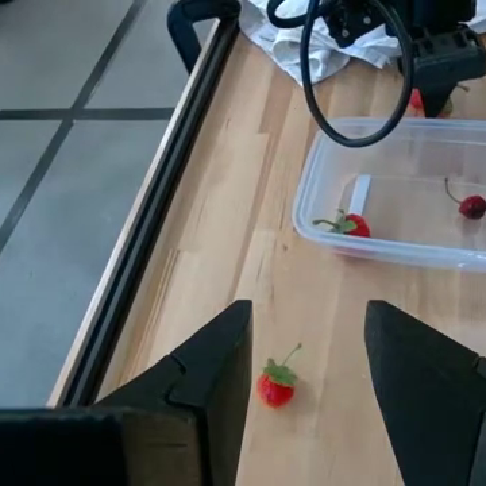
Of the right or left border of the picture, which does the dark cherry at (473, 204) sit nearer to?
Right
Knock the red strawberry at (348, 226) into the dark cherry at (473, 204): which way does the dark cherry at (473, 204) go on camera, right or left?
Right
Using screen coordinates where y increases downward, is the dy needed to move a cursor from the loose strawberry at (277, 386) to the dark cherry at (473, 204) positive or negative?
Negative
